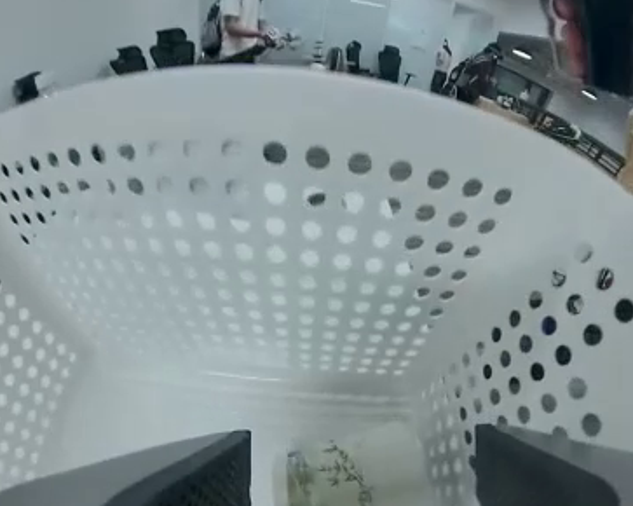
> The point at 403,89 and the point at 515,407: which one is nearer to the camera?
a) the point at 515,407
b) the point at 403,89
b
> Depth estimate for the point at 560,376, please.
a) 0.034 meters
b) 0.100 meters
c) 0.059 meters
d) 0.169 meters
d
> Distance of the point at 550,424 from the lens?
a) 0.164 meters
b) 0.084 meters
a
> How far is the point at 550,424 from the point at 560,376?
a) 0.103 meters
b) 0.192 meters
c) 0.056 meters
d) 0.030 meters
c
